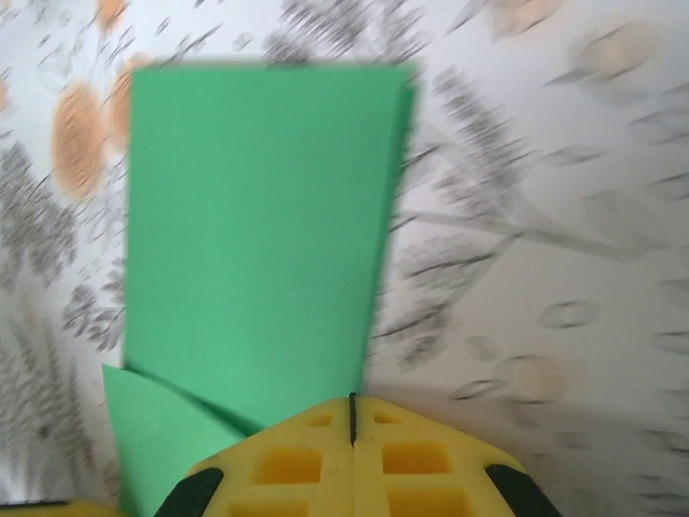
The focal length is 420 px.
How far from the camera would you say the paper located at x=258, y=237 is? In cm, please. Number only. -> 10.8
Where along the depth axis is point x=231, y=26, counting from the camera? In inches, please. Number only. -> 4.3
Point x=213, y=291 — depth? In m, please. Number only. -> 0.120
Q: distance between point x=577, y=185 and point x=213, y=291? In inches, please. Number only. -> 3.7
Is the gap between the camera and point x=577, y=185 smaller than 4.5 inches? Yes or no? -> yes
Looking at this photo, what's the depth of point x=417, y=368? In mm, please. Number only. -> 87
